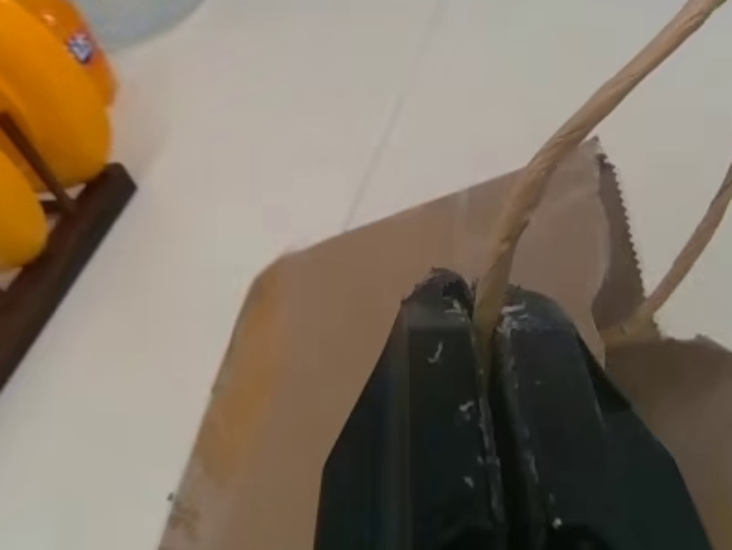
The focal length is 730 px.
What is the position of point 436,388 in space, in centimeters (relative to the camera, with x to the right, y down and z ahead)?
(0.7, 1.1, 6.8)

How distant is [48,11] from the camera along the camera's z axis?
1.799ft

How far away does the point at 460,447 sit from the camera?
0.062 metres

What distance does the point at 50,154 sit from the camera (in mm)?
449

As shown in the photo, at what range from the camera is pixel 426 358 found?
0.235ft

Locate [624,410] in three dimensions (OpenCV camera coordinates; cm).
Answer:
(2.4, 1.2, 6.6)

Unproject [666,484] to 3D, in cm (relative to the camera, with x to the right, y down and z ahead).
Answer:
(2.5, 1.8, 6.1)

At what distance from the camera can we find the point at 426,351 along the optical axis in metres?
0.073

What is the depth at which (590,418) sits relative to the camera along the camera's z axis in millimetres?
65

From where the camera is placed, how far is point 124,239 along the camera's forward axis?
46.8cm

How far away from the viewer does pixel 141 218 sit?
47.9cm

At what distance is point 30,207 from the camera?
0.391m
